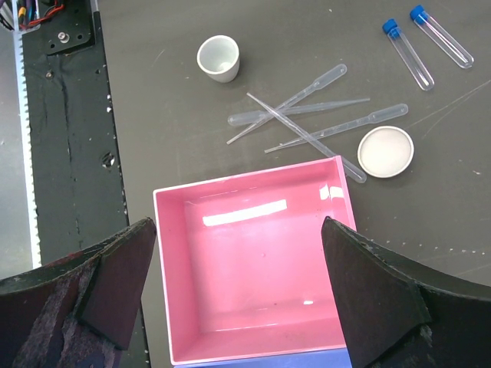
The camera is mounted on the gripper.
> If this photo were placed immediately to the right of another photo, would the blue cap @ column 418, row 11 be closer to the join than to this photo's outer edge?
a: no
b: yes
a
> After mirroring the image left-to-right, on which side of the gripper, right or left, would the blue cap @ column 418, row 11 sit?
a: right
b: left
b
